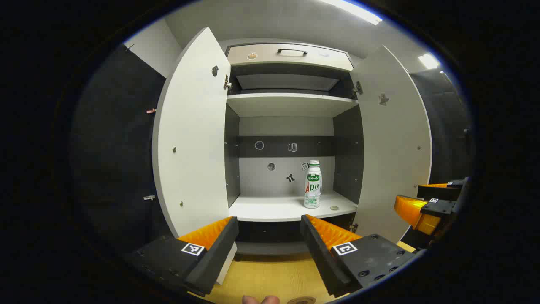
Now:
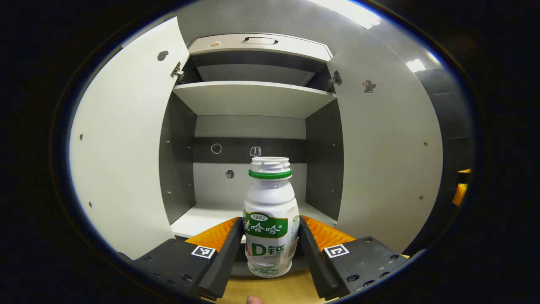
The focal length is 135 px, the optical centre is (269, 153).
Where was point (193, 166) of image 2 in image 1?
[239, 160]
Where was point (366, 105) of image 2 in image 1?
[380, 115]
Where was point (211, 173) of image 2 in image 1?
[255, 166]
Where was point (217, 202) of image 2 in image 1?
[260, 190]
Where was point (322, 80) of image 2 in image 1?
[346, 84]
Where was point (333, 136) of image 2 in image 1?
[356, 136]
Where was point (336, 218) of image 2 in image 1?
[357, 202]
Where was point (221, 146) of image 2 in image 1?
[263, 143]
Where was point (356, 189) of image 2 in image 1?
[372, 178]
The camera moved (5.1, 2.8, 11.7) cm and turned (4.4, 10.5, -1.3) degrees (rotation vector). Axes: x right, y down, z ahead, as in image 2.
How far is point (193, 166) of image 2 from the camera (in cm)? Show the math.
Match in image 1: (239, 160)
Lens distortion: too large to triangulate
Depth by eye ≈ 52.3 cm
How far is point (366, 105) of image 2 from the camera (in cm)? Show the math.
Match in image 1: (380, 115)
Lens distortion: too large to triangulate
Depth by eye ≈ 23.7 cm
